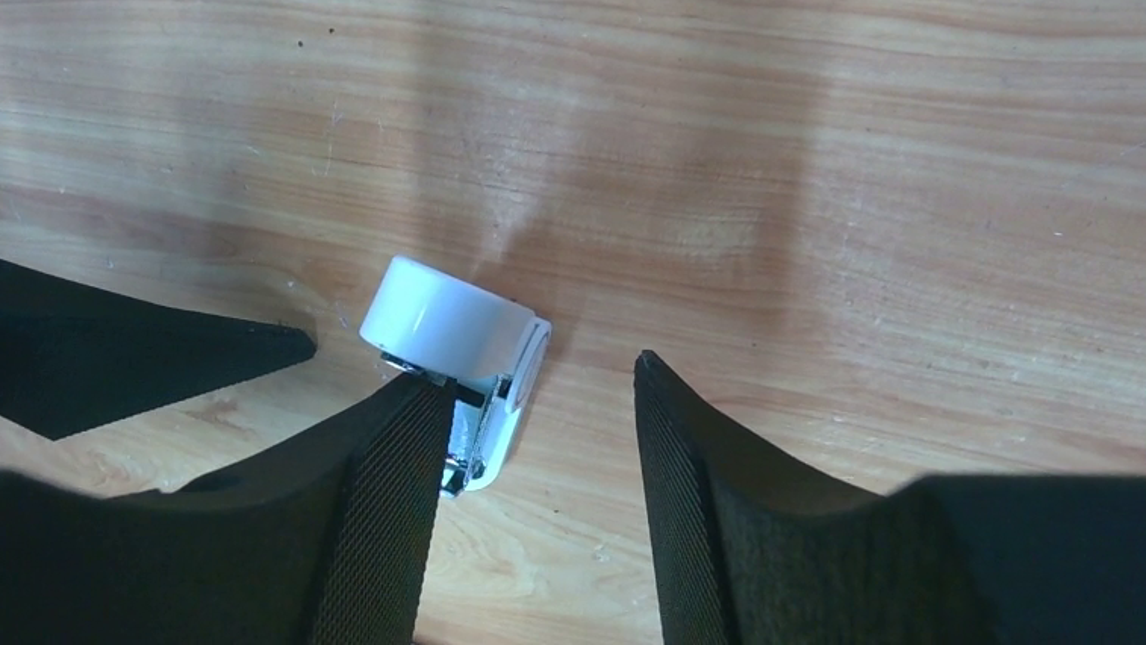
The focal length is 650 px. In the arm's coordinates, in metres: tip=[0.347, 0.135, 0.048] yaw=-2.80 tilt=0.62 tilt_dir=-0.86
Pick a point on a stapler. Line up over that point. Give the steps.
Stapler: pixel (456, 335)
Where the gripper would land: (576, 318)
Error right in the picture ≈ -0.005 m
Error up in the picture ≈ 0.020 m, after correcting for the viewing angle (in raw pixels, the point is below the landing spot)
Picture right, in the arm's axes = (cos(yaw), sin(yaw)) = (cos(-2.80), sin(-2.80)) = (-0.942, -0.335)
Picture up, in the arm's axes = (-sin(yaw), cos(yaw)) = (0.335, -0.942)
Move = error right * picture right + error up * picture up = -0.005 * (-0.942, -0.335) + 0.020 * (0.335, -0.942) = (0.011, -0.017) m
Goal = tip + move = (0.347, 0.135) + (0.011, -0.017) = (0.358, 0.118) m
Distance to move = sqrt(0.011^2 + (-0.017)^2) = 0.02025 m
Lined up before moving (within 0.02 m)? 0.02025 >= 0.02, so no
